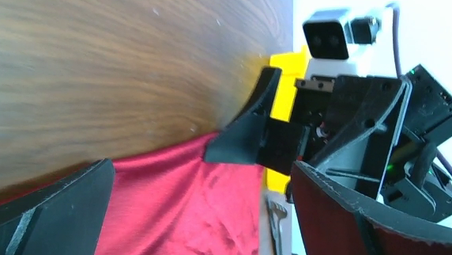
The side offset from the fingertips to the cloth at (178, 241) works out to 0.02 m left.
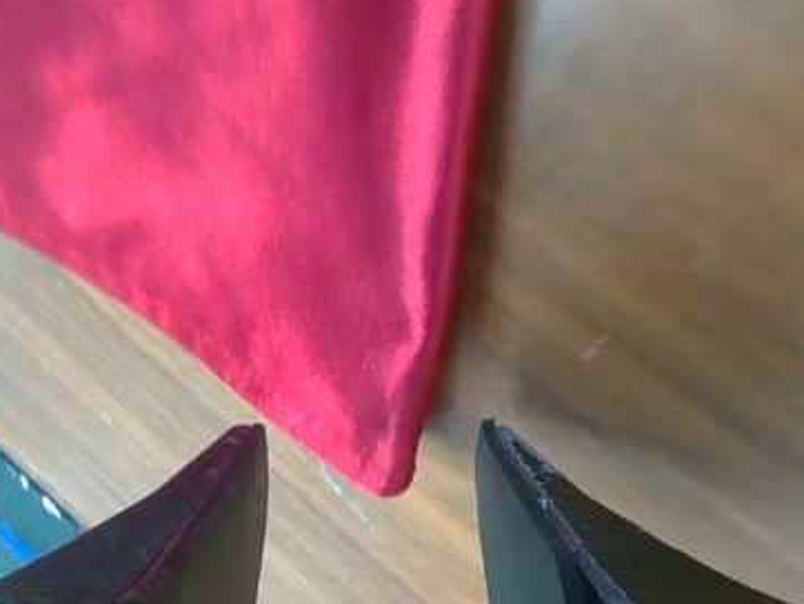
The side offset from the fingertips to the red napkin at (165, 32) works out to 0.04 m left.
